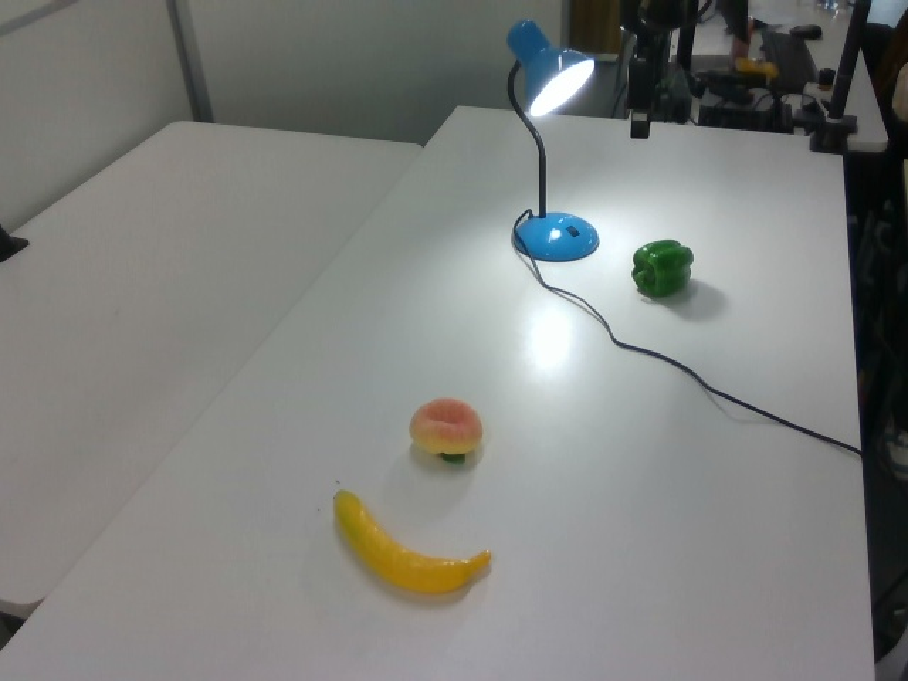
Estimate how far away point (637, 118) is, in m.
0.997
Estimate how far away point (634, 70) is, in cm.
94.4
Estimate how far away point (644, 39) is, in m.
0.950
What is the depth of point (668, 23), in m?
0.939
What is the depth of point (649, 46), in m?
0.954
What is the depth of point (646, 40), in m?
0.951
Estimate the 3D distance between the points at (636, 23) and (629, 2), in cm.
2.4
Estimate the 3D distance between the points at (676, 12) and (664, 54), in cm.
4.9
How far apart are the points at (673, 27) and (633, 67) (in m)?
0.062
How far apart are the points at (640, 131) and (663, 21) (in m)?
0.123
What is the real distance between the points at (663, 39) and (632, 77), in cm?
8.3
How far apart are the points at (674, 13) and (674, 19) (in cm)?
0.6
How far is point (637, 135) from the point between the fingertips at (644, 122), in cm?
4.1
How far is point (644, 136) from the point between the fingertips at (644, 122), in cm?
4.1
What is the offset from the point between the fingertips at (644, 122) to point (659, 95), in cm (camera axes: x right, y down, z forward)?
2.0, -3.6, 1.1
